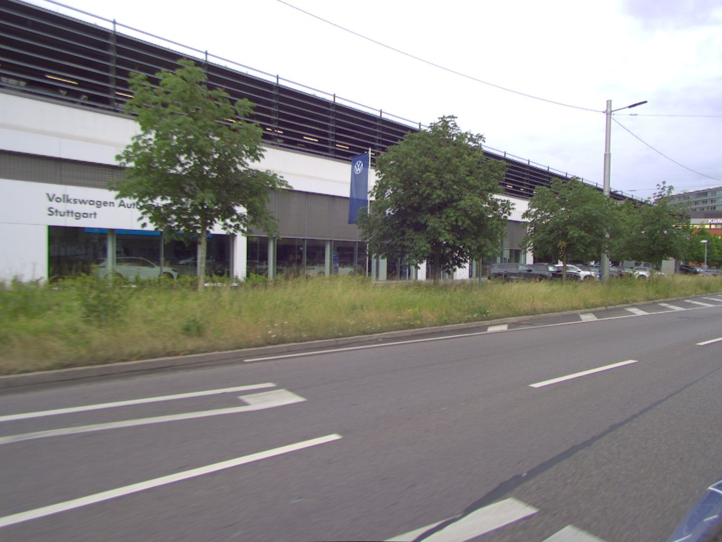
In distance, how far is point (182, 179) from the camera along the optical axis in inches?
564

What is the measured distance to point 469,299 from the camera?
43.7ft

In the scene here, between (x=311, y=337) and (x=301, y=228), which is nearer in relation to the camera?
(x=311, y=337)

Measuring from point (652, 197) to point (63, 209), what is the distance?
35380mm

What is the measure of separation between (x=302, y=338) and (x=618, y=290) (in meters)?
18.9

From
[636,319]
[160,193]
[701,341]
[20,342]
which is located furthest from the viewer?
[636,319]

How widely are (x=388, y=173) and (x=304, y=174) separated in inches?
560

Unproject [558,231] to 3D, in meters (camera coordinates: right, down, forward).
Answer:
(10.46, -2.02, 23.61)

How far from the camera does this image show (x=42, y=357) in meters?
6.32

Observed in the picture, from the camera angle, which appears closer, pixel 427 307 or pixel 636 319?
pixel 427 307

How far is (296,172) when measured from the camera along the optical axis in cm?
2963

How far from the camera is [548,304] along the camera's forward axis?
609 inches

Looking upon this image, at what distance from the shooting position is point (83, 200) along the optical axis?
2108 cm

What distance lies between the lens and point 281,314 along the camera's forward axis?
9.74 m

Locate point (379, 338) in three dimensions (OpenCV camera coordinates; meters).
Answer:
(0.40, 1.37, 9.49)

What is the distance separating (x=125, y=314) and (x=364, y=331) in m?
4.59

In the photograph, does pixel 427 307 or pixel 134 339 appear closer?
pixel 134 339

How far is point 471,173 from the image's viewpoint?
19.4 meters

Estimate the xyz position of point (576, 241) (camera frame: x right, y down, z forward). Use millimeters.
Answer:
(12073, -1557, 24970)

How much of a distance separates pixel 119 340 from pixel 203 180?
854 cm

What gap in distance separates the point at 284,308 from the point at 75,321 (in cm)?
415

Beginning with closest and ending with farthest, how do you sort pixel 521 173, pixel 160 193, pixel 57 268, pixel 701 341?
pixel 701 341 → pixel 160 193 → pixel 57 268 → pixel 521 173

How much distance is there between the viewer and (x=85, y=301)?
795 centimetres
